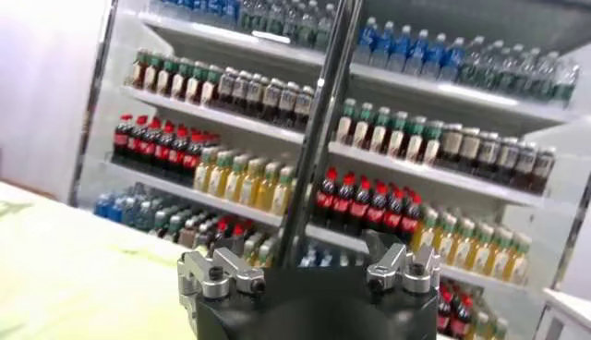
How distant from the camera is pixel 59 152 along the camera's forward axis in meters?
1.920

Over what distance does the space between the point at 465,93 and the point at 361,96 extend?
34.6cm

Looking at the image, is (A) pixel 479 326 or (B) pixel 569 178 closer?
(A) pixel 479 326

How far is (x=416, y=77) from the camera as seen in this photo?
99.6 centimetres

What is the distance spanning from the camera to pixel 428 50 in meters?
0.992

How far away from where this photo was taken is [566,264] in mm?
1071

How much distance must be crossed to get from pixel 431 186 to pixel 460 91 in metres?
0.347

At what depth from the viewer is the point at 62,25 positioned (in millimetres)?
1836

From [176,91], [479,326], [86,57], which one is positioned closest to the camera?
[479,326]

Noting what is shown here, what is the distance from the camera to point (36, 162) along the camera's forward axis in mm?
1944

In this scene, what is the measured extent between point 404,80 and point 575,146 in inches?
29.82

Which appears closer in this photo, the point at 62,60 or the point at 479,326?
the point at 479,326

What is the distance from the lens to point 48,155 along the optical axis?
1.930 meters

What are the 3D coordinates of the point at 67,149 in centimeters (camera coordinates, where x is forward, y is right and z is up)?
(190.7, -145.2, 15.4)

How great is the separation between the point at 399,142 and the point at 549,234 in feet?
2.485

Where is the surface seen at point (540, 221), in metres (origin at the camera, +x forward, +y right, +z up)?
(1.172, 0.934, -0.183)

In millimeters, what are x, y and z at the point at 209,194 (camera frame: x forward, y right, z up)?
(1003, -294, -68)

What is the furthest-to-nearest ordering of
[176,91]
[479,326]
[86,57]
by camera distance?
[86,57], [176,91], [479,326]

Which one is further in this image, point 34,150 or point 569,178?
point 34,150

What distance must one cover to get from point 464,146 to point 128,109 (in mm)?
1374

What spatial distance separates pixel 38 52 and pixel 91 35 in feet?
1.229

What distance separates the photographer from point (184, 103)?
3.456 feet

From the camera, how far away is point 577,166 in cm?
114.7
